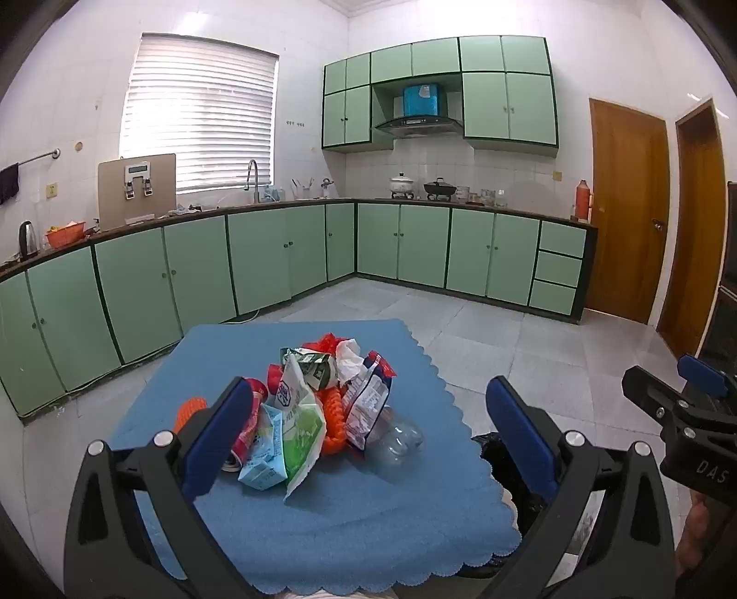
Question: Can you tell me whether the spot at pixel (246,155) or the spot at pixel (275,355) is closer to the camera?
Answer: the spot at pixel (275,355)

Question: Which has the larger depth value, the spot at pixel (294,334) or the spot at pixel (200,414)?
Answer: the spot at pixel (294,334)

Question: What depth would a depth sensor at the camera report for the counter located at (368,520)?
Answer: 23.8 cm

